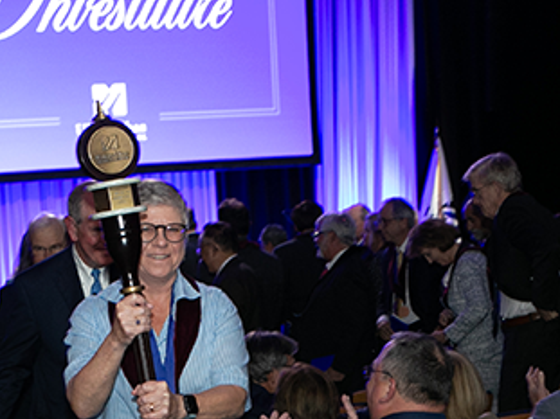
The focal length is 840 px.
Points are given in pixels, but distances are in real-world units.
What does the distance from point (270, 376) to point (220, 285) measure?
160 cm

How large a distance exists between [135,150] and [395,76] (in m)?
8.25

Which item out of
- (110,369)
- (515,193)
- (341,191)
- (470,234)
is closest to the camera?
(110,369)

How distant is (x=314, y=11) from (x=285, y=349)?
18.7 ft

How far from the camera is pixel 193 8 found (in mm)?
7664

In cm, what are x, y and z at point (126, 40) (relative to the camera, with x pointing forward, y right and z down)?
(742, -137, -152)

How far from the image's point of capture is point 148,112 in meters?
7.47

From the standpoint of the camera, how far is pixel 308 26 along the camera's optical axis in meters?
8.17

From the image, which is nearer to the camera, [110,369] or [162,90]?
[110,369]

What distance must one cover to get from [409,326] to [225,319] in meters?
4.05

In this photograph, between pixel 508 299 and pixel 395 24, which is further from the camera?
pixel 395 24

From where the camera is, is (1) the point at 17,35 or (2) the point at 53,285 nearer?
(2) the point at 53,285

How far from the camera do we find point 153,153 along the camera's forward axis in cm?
744

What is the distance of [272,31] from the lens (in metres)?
8.02

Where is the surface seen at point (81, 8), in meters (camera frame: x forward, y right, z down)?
(7.32, -1.75, -1.80)

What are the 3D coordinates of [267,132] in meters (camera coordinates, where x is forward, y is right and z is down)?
(7.93, -0.12, -0.73)

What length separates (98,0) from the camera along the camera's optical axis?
7357 mm

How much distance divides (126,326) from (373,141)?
319 inches

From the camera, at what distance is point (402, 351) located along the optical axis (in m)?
2.09

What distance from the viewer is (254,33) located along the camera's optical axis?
7931mm

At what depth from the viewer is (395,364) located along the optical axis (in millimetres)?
2085

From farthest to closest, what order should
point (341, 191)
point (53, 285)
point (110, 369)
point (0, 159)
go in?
point (341, 191)
point (0, 159)
point (53, 285)
point (110, 369)

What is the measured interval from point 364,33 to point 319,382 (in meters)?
7.11
